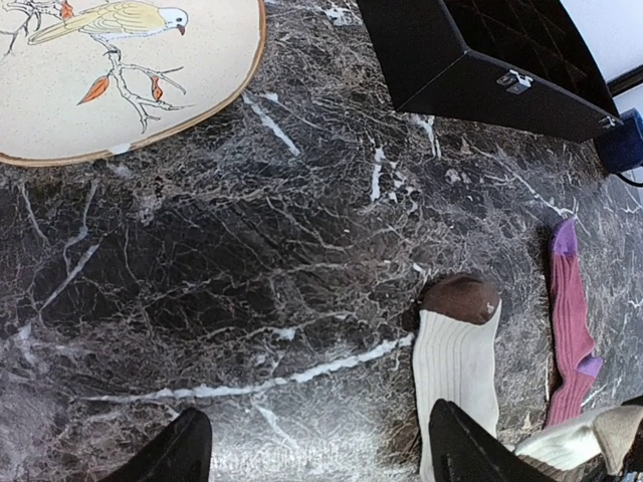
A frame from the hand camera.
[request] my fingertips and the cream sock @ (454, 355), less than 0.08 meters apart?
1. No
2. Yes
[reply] 1
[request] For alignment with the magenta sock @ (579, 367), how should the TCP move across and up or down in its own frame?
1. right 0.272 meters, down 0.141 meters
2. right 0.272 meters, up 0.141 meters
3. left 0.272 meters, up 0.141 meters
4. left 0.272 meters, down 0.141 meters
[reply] 1
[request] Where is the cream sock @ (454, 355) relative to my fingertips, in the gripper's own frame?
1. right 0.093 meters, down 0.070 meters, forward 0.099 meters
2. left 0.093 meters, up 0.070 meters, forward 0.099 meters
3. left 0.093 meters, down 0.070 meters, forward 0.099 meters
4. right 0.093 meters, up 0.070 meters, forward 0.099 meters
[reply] 1
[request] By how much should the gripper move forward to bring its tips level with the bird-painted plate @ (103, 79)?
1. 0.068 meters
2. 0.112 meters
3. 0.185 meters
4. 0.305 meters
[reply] 2
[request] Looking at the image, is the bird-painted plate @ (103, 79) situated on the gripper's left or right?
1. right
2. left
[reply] 2
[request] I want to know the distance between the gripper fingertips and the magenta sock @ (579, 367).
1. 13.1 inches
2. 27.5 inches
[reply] 1
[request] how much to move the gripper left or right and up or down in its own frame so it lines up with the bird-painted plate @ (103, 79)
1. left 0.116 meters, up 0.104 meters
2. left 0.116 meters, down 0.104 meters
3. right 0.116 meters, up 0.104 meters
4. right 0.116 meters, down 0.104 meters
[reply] 1
